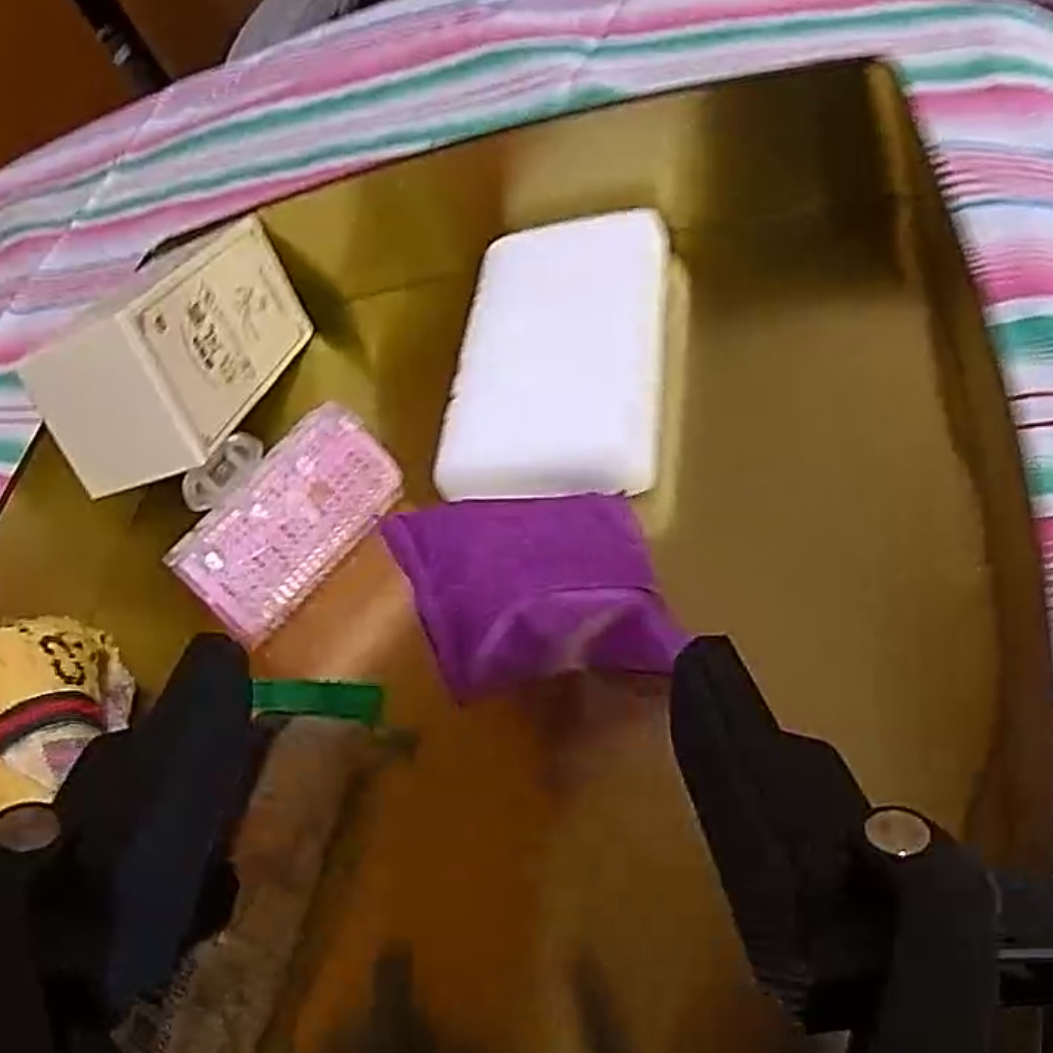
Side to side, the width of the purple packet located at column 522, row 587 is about 49 mm.
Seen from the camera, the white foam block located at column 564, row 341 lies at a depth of 248 mm.
